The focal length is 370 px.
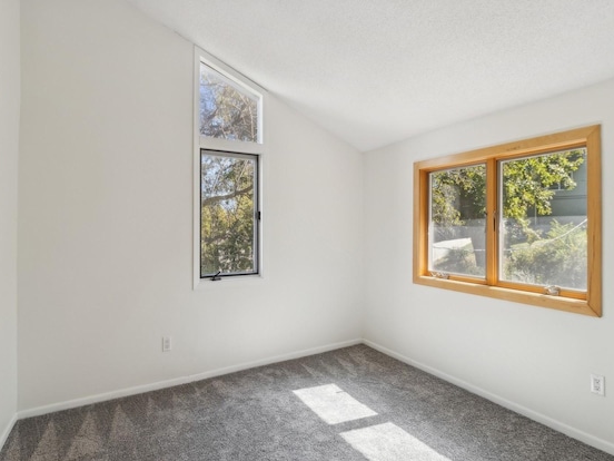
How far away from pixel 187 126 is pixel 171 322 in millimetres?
1676

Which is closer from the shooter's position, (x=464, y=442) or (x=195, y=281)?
(x=464, y=442)

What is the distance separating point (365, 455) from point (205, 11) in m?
3.21

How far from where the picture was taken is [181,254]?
124 inches

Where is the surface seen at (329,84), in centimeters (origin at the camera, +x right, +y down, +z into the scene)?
(19, -123, 319)

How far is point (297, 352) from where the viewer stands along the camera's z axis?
3792 mm

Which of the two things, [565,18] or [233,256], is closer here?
[565,18]

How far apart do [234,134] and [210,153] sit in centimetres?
30

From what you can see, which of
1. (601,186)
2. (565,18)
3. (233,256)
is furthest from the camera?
(233,256)

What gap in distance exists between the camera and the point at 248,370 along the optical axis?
345 cm

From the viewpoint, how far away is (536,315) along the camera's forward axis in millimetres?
2632

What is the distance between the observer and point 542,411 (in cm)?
256

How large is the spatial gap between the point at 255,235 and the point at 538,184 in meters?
2.38

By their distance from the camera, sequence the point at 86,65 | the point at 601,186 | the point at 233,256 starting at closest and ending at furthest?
the point at 601,186 < the point at 86,65 < the point at 233,256

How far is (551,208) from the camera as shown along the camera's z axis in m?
2.68

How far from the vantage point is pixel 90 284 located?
2.78 metres

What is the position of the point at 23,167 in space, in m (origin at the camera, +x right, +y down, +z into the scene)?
(-1.97, -0.44, 2.56)

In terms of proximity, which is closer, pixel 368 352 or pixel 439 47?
pixel 439 47

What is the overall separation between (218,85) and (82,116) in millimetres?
1218

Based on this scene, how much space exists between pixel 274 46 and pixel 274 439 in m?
2.81

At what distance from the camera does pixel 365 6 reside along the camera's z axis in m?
2.26

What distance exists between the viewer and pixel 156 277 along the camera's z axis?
9.98ft

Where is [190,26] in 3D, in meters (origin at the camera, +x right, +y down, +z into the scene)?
(-0.94, -1.65, 3.05)
